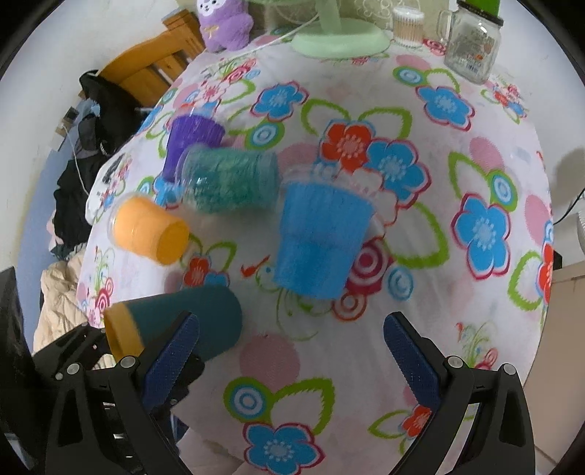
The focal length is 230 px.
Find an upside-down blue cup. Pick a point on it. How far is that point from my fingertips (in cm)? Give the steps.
Where the fingertips would meet: pixel (292, 311), depth ≈ 12.9 cm
Upside-down blue cup: pixel (318, 238), depth ≈ 13.9 cm
Forward = object depth - fingertip depth = 13.9 - 12.9 = 1.0 cm
Right of the fingertips ≈ 1.6 cm
Down from the fingertips ≈ -4.4 cm
Total distance = √(forward² + right² + down²) = √(1.0² + 1.6² + (-4.4)²) = 4.8 cm
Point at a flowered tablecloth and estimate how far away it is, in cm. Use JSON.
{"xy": [420, 154], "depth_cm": 18.8}
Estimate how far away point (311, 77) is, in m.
0.248
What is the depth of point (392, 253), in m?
0.179
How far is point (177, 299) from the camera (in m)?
0.151
